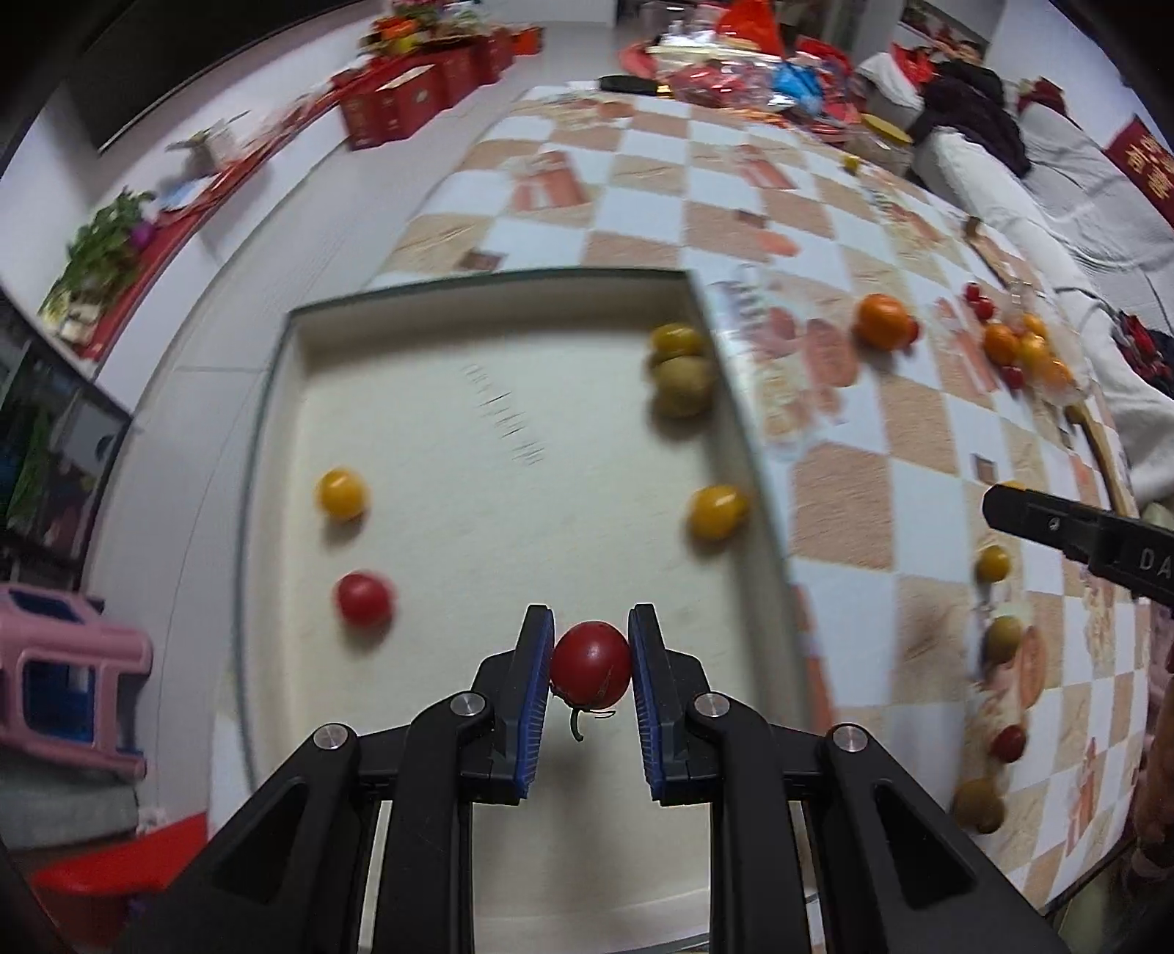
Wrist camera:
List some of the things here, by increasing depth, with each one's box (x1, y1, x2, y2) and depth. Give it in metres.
yellow cherry tomato: [317, 467, 368, 522]; 0.163 m
yellow cherry tomato: [688, 484, 749, 542]; 0.174 m
green-brown round fruit: [653, 356, 715, 418]; 0.189 m
white rectangular tray: [238, 270, 808, 954]; 0.194 m
yellow cherry tomato: [650, 323, 705, 362]; 0.202 m

